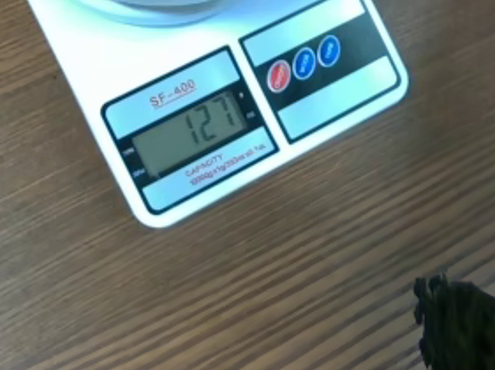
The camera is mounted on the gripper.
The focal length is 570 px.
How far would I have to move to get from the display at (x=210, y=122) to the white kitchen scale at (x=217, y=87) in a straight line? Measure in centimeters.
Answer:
1.7 cm.
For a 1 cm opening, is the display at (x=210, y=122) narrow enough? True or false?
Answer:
False.
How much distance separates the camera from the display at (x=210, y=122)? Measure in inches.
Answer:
10.5 in.
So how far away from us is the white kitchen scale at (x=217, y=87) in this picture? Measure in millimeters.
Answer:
268 mm.
